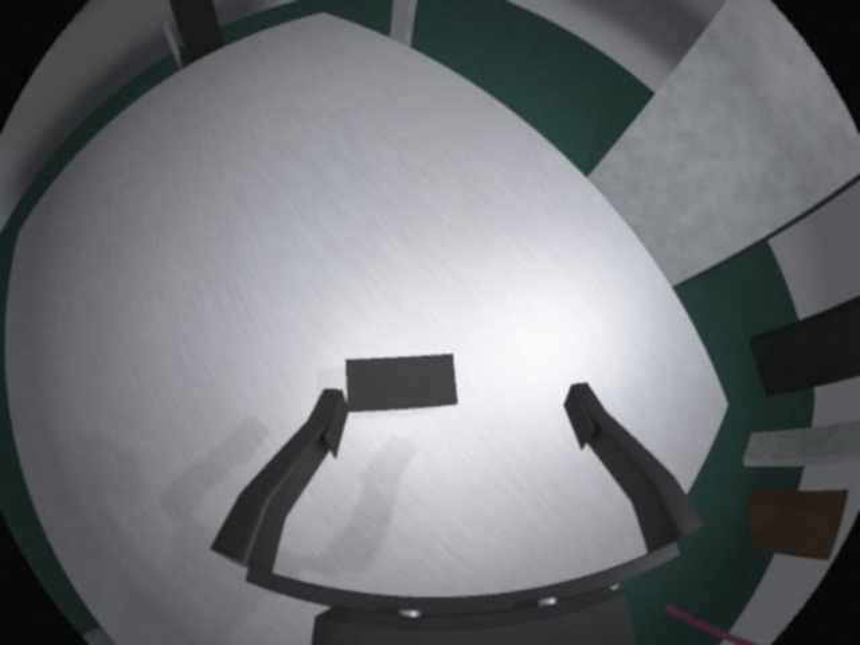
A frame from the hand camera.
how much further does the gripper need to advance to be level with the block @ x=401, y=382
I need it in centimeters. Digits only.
4.8
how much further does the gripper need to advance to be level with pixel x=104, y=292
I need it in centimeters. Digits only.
8.3
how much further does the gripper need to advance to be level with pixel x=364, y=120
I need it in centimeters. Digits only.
28.1
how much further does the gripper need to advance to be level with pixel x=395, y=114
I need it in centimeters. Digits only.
29.5
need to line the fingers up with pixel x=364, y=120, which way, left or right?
left
